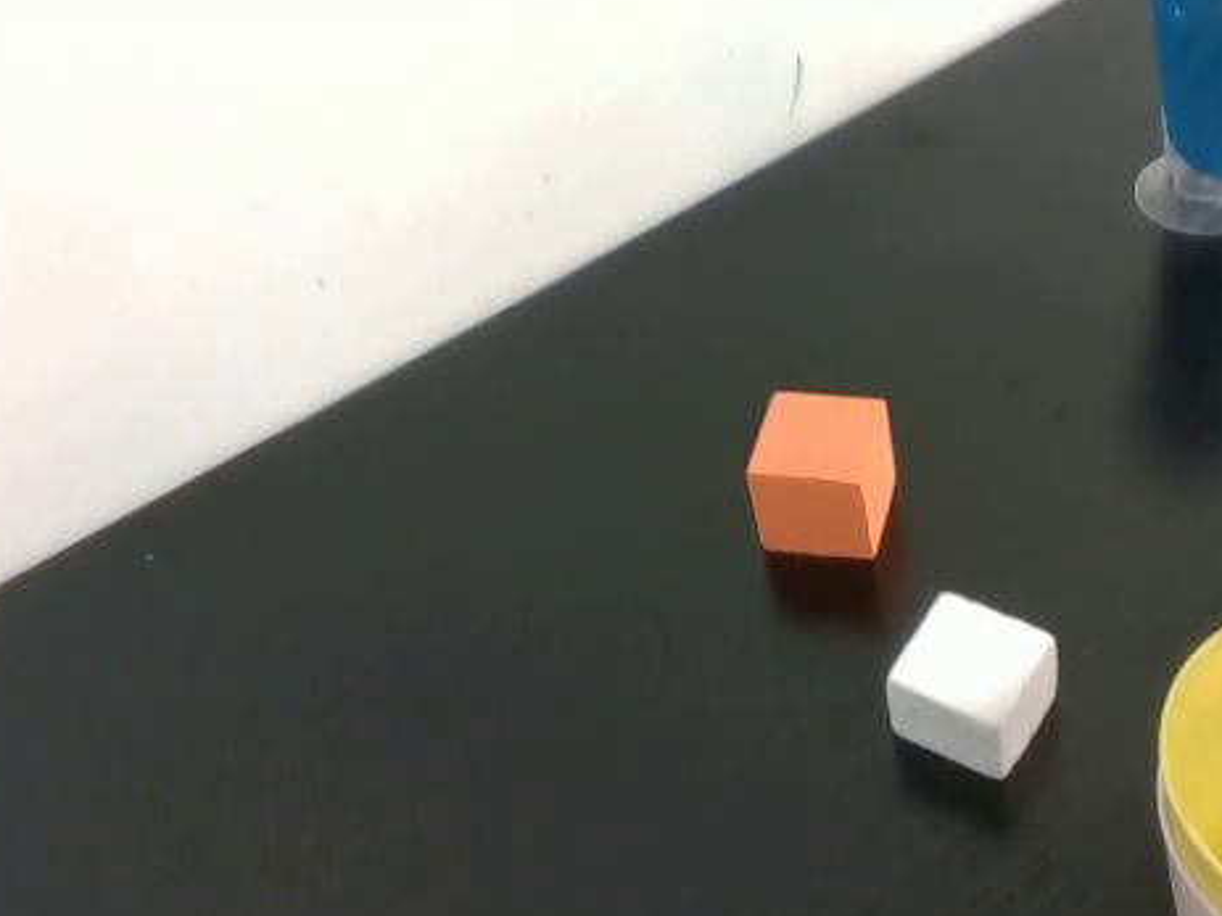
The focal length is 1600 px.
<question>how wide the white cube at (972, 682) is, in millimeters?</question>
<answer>My estimate is 41mm.</answer>
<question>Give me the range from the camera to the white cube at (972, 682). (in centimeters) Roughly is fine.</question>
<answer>42cm, roughly.</answer>
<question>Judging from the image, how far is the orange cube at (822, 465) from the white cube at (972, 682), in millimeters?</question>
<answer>I get 85mm.</answer>
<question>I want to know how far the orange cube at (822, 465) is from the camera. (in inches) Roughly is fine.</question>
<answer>The depth is 19in.</answer>
